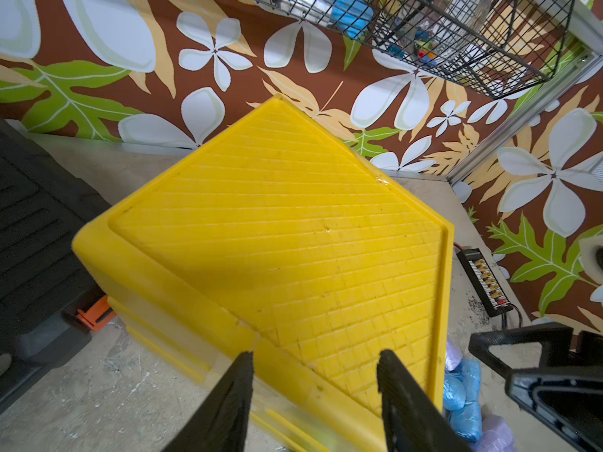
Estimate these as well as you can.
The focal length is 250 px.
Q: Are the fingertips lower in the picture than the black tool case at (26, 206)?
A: Yes
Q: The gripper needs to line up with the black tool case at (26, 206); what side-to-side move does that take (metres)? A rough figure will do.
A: 0.27 m left
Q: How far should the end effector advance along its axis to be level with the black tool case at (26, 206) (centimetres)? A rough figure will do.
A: Around 15 cm
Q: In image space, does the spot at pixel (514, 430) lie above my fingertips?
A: No
